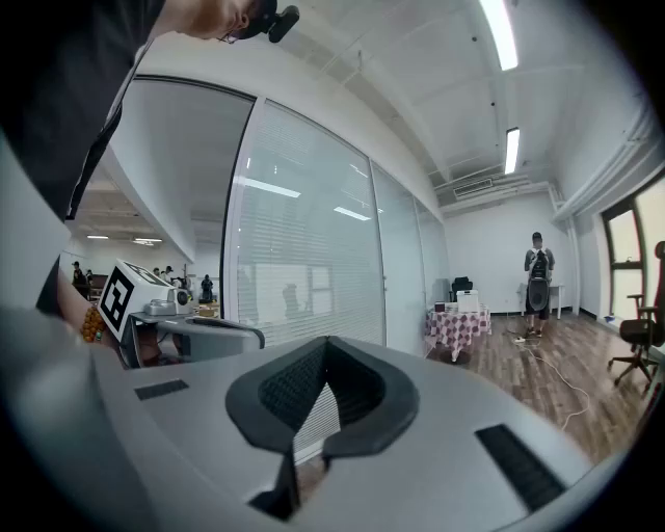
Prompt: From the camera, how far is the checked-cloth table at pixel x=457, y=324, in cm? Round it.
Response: about 144 cm

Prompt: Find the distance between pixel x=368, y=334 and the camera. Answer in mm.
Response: about 1120 mm

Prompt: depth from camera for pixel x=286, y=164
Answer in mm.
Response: about 836 mm

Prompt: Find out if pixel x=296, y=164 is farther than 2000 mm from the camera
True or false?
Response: false

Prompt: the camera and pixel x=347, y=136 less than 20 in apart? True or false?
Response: false

